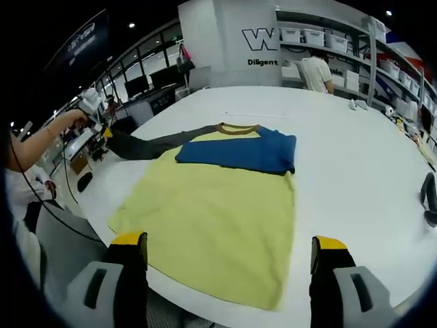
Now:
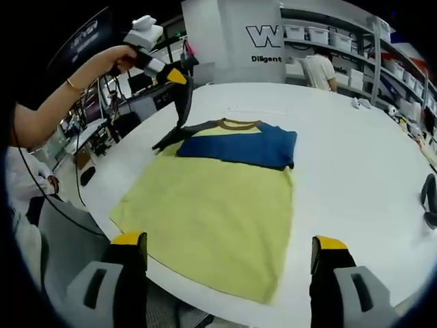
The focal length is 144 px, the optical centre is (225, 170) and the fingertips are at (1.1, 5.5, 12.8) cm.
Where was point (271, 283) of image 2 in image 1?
[276, 288]
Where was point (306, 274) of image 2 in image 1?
[306, 275]
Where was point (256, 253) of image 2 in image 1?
[259, 259]
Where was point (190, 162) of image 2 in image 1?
[189, 168]
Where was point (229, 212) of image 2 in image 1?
[229, 219]
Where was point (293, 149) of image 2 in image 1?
[293, 153]
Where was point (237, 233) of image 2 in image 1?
[238, 239]
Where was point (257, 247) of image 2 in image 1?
[259, 253]
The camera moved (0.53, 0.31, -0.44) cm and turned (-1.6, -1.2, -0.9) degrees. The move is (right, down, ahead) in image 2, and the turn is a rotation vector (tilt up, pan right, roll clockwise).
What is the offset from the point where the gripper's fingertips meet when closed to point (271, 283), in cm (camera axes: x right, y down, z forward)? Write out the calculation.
Match in image 1: (276, 288)
Lens distortion: too large to triangulate
Depth ≈ 13.9 cm
Right of the camera ≈ 6.0 cm
Down from the camera ≈ 14.7 cm
From the fingertips = (right, down, depth) - fingertips = (6.0, 14.7, 13.9) - (1.1, 5.5, 12.8) = (4.9, 9.2, 1.1) cm
Between the fingers? no
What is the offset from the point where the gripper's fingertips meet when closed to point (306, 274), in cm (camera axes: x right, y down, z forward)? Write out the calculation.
Match in image 1: (306, 275)
Lens distortion: too large to triangulate
Depth ≈ 13.6 cm
Right of the camera ≈ 11.0 cm
Down from the camera ≈ 14.2 cm
From the fingertips = (right, down, depth) - fingertips = (11.0, 14.2, 13.6) - (1.1, 5.5, 12.8) = (9.9, 8.7, 0.8) cm
Between the fingers? no
